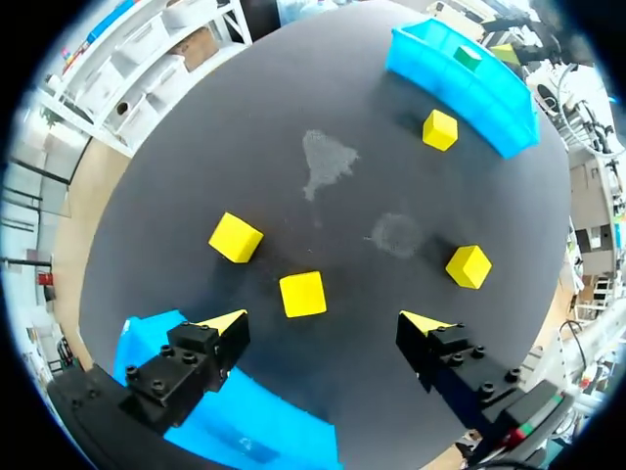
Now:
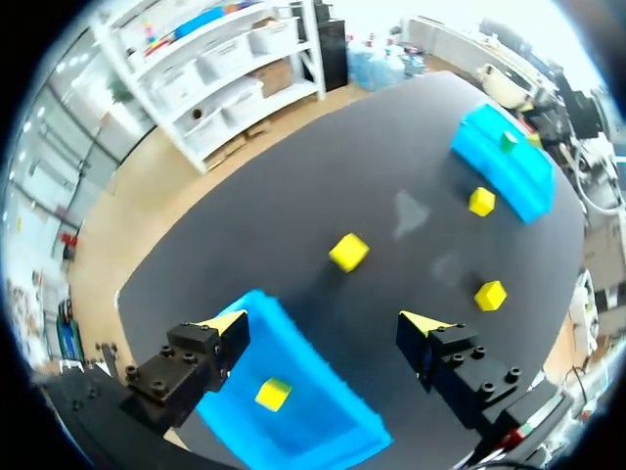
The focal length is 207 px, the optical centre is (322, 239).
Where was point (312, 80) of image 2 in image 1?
[241, 41]
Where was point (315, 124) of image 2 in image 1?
[206, 80]
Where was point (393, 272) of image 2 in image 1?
[311, 252]
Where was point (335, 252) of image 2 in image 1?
[215, 243]
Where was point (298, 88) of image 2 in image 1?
[225, 52]
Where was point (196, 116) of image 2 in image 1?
[122, 110]
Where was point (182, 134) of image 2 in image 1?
[113, 133]
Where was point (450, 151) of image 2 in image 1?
[385, 73]
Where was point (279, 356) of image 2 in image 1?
hidden
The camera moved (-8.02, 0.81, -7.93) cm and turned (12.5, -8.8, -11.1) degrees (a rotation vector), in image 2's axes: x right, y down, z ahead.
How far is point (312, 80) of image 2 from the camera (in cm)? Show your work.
In image 1: (241, 41)
Lens distortion: too large to triangulate
Estimated depth ≈ 131.0 cm
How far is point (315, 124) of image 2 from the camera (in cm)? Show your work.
In image 1: (206, 80)
Lens distortion: too large to triangulate
Estimated depth ≈ 35.4 cm
